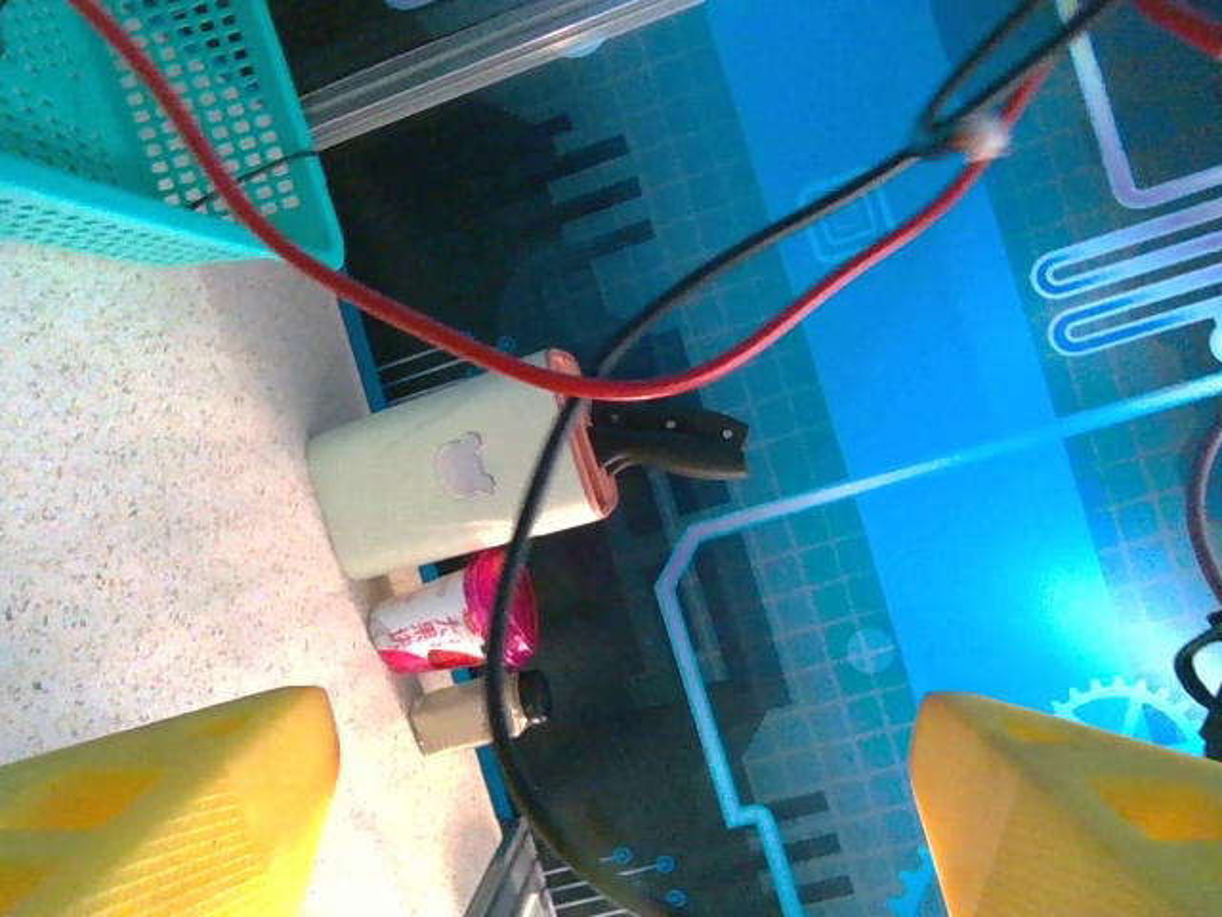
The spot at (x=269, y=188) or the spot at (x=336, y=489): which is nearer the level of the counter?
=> spot at (x=336, y=489)
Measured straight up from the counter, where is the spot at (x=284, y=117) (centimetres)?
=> 10.0
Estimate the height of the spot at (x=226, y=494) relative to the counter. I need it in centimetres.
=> 0.0
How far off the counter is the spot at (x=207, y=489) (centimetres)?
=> 0.0
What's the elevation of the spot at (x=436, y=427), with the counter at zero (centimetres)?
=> 10.7
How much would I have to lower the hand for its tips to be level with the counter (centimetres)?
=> 27.3
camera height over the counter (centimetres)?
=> 29.4
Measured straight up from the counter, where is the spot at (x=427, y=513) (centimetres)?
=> 8.1
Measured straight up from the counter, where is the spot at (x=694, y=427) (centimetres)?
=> 28.3
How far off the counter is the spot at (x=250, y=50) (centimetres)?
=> 9.4
